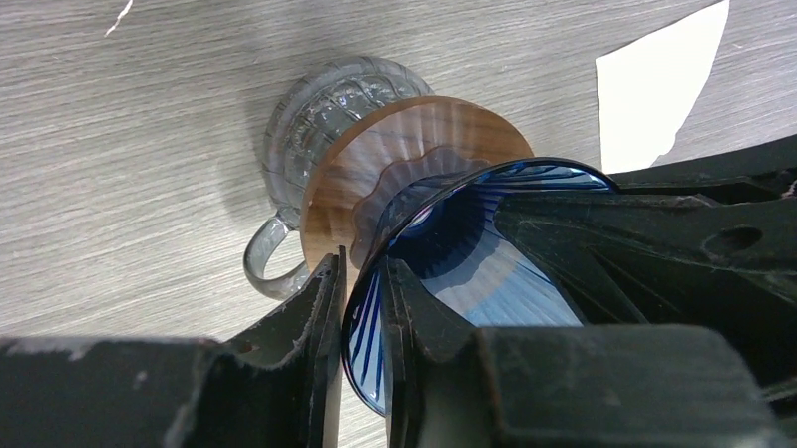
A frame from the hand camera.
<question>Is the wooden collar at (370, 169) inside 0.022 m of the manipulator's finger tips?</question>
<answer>No</answer>
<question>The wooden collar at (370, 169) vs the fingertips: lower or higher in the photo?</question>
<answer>Higher</answer>
